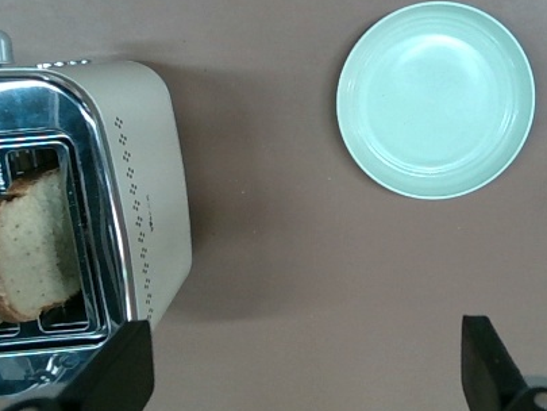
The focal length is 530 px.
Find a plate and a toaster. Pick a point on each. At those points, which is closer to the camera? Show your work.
Plate: pixel (436, 84), depth: about 53.6 cm
Toaster: pixel (2, 122), depth: about 35.7 cm
Depths: 35.7 < 53.6
Answer: toaster
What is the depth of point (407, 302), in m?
0.585
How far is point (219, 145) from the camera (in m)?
0.549
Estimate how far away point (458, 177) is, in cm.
54.7
